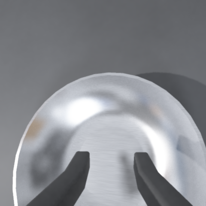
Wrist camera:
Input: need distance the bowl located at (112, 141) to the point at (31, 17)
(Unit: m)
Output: 0.267 meters
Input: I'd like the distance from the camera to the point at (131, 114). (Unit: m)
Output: 0.184 meters
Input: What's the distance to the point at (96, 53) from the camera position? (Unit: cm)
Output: 23.4 centimeters
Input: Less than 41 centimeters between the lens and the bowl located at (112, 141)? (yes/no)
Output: yes
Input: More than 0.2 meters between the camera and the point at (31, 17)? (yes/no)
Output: yes
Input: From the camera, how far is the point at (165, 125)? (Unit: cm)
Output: 15.9 centimeters
